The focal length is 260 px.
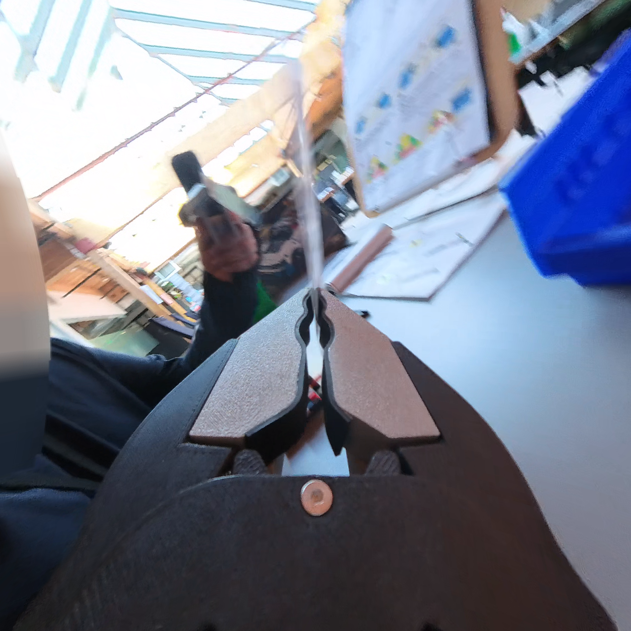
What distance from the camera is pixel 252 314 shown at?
0.451 metres

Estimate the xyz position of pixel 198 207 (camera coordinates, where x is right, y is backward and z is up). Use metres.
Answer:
(-0.132, -0.299, 0.122)

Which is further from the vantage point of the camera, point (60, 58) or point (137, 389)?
point (60, 58)

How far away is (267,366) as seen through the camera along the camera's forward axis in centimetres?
8.4

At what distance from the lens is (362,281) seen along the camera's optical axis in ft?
1.716

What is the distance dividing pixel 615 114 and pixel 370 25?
0.531m

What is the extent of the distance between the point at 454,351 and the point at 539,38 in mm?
1762

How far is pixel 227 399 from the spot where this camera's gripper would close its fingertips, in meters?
0.091

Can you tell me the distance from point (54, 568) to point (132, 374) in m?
0.277

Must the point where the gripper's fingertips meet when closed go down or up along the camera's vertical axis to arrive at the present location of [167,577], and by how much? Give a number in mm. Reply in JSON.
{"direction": "down", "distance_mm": 54}

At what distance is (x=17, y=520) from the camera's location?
22.0cm

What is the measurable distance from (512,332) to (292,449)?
0.246 metres

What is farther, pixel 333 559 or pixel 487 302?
pixel 487 302

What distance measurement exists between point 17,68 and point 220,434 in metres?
6.667

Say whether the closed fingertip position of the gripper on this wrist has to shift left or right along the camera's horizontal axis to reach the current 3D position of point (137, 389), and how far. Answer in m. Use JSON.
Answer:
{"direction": "left", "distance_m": 0.300}

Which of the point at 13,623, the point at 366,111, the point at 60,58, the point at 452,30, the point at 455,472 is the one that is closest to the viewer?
the point at 455,472

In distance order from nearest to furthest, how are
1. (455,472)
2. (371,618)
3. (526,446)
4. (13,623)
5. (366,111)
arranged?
(371,618) → (455,472) → (526,446) → (13,623) → (366,111)

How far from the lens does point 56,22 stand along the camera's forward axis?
4148 millimetres

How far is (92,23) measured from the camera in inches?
181.59

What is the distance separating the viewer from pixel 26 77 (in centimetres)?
393.1

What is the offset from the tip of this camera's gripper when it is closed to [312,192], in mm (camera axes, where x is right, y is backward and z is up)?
(-1, 52, 33)

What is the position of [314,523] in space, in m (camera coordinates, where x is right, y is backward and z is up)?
(0.000, -0.047, -0.037)

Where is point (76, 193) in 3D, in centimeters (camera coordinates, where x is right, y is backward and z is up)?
(-418.0, -462.9, 213.5)

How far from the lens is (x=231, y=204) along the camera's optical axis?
1.064 ft

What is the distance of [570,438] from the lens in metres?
0.144

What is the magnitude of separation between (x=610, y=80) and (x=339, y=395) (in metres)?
0.364

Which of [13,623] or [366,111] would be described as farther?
[366,111]
